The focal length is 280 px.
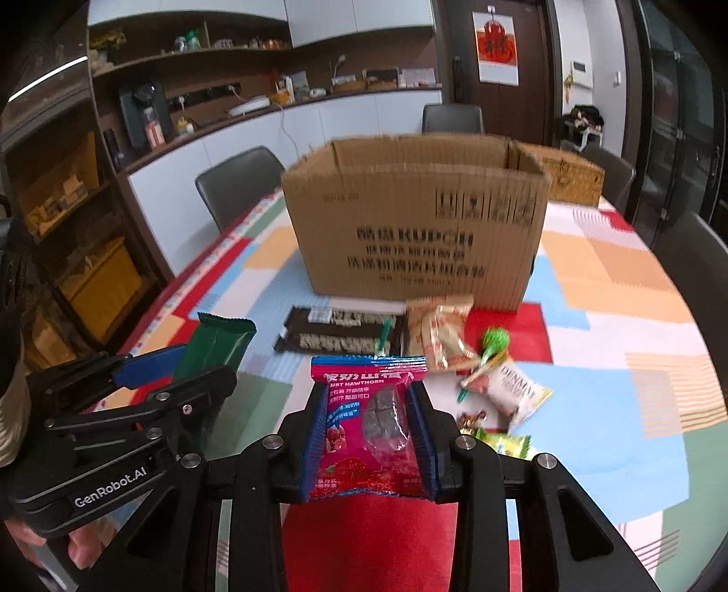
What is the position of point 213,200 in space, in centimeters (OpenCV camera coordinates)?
(-47.9, -35.1, 72.1)

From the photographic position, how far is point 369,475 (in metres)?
0.086

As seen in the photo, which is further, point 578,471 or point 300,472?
point 578,471

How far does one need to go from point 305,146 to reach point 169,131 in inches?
35.86

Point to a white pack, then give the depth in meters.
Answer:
(514,392), 0.179 meters

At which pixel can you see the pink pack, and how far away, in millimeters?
[371, 428], 97 millimeters

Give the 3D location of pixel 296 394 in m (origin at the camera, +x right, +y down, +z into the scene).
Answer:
(-0.062, 0.071, 0.234)

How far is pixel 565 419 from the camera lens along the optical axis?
17.7 centimetres

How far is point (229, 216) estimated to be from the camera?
0.768 meters

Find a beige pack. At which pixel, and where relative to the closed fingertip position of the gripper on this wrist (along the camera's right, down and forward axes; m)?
(439, 328), offset (0.058, -0.024, 0.096)

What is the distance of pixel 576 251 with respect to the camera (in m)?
0.332

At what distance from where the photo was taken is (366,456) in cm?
9.1

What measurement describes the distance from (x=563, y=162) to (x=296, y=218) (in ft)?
1.703

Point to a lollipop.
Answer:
(494,342)

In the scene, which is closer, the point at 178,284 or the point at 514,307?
the point at 514,307

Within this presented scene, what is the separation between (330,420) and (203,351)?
3.76 inches

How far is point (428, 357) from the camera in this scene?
22.2 cm

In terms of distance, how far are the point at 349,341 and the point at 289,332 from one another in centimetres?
6.6

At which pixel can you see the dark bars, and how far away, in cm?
(341, 335), 25.6 cm

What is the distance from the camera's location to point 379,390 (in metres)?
0.111

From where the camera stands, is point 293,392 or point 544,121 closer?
point 293,392

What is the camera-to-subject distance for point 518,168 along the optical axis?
0.247 meters
